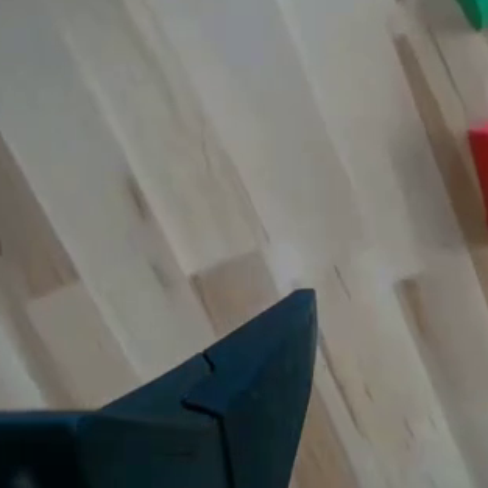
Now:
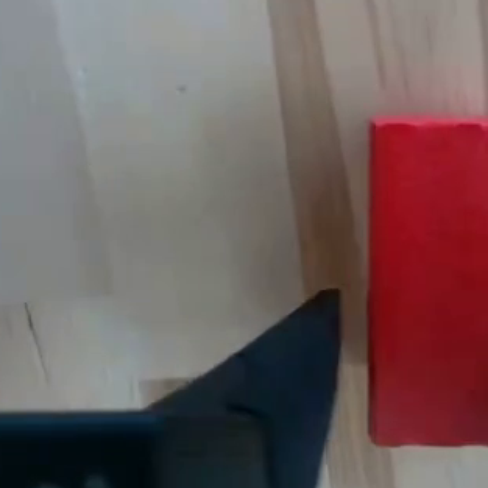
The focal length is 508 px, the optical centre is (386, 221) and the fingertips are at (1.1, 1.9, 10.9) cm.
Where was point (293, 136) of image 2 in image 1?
[434, 145]
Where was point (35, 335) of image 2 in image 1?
[341, 279]
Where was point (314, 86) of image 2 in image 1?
[437, 120]
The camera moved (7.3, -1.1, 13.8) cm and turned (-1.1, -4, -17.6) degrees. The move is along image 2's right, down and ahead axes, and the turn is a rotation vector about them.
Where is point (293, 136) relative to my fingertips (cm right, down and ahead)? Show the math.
In image 1: (434, 145)
Lens distortion: small
Without the rotation = (434, 145) rotated by (1.1, 4, 17.6) degrees = (492, 158)
Disparity in x = 492 - 293 = 199 px
Pixels from centre = 492 - 386 = 106 px
Depth = (focal length * move right - pixels from centre * move ahead) / disparity = (508 * 7.3 - 106 * 13.8) / 199 = (3708.4 - 1462.8) / 199 = 2245.6 / 199 = 11.3 cm
Right of the camera = (x - centre x) * depth / focal length = (293 - 386) * 11.3 / 508 = -2.1 cm
Down from the camera = (y - centre y) * depth / focal length = (136 - 221) * 11.3 / 508 = -1.9 cm
From the fingertips = (right, down, depth) - fingertips = (-2.1, -1.9, 11.3) - (1.1, 1.9, 10.9) = (-3.2, -3.8, 0.4) cm
Would the fingertips close on that exact spot? no
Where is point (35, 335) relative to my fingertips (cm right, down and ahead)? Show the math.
In image 1: (341, 279)
Lens distortion: small
Without the rotation = (341, 279) rotated by (1.1, 4, 17.6) degrees = (362, 258)
Disparity in x = 362 - 35 = 327 px
Pixels from centre = 362 - 386 = -24 px
Depth = (focal length * move right - pixels from centre * move ahead) / disparity = (508 * 7.3 - (-24) * 13.8) / 327 = (3708.4 - (-331.2)) / 327 = 4039.6 / 327 = 12.4 cm
Right of the camera = (x - centre x) * depth / focal length = (35 - 386) * 12.4 / 508 = -8.6 cm
Down from the camera = (y - centre y) * depth / focal length = (335 - 221) * 12.4 / 508 = 2.8 cm
From the fingertips = (right, down, depth) - fingertips = (-8.6, 2.8, 12.4) - (1.1, 1.9, 10.9) = (-9.7, 0.9, 1.5) cm
Would the fingertips close on that exact spot? no
